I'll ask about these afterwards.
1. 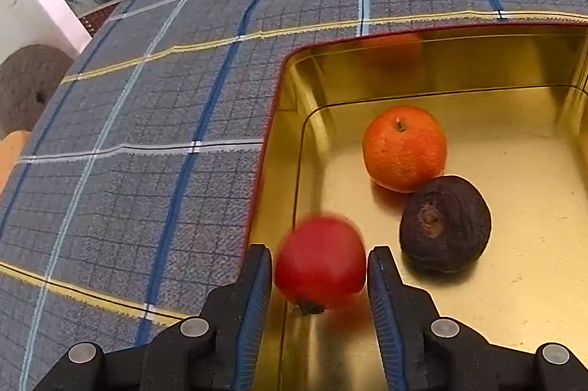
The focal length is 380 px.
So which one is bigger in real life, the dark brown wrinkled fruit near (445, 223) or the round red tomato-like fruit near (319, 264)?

The dark brown wrinkled fruit

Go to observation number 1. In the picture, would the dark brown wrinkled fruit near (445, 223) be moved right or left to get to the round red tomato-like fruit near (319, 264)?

Left

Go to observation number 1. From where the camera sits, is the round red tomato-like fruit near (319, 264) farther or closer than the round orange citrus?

Closer

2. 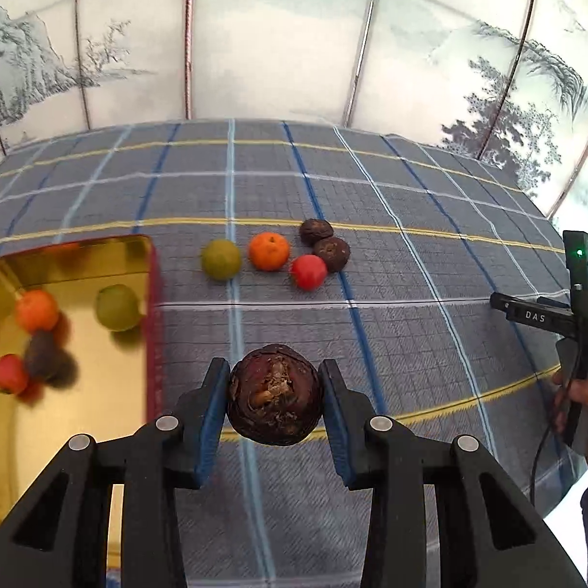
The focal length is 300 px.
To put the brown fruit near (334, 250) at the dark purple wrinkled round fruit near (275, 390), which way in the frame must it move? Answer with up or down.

Down

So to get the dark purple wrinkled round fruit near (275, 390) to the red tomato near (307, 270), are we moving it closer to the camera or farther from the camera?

Farther

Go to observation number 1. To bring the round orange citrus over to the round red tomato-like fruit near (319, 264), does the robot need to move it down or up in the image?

Down

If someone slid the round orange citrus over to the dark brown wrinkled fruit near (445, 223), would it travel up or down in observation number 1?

Down

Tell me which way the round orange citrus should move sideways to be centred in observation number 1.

Left

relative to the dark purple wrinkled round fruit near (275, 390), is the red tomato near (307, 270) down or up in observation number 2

Up

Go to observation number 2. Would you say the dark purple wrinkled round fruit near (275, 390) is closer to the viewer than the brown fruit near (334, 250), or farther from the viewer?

Closer

